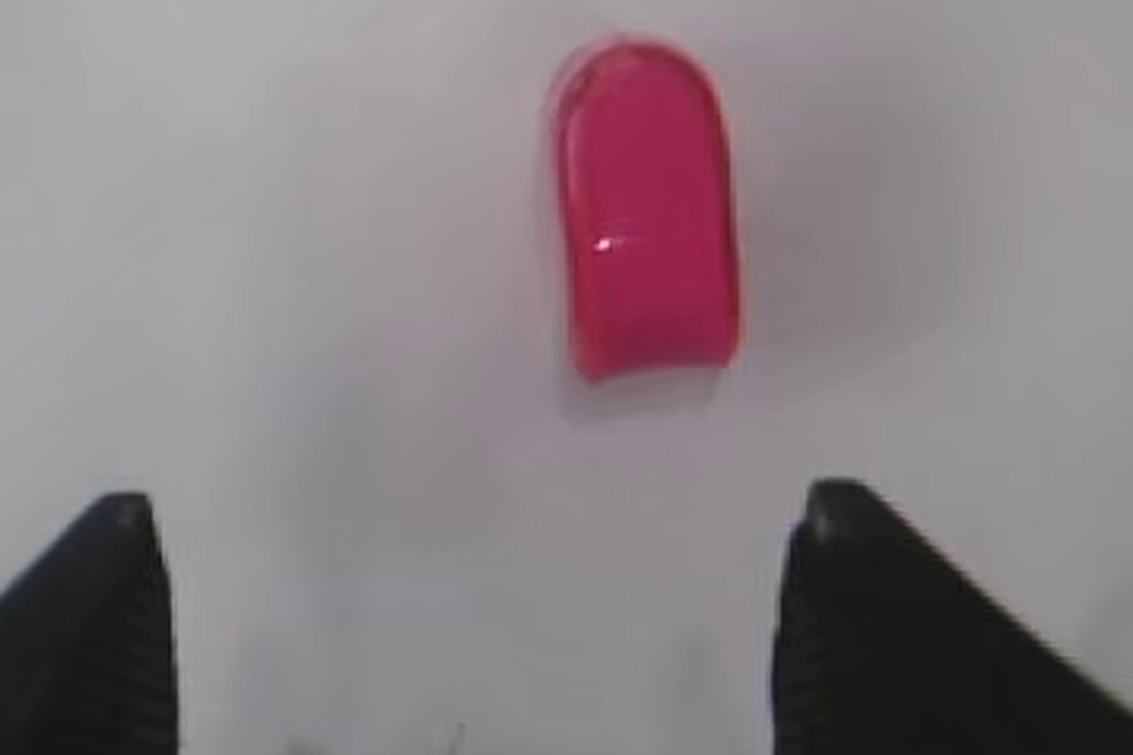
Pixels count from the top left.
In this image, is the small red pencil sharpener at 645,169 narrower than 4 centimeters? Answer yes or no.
Yes.
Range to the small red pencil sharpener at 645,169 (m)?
0.170 meters.
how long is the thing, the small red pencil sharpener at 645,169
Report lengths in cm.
3.7 centimeters.
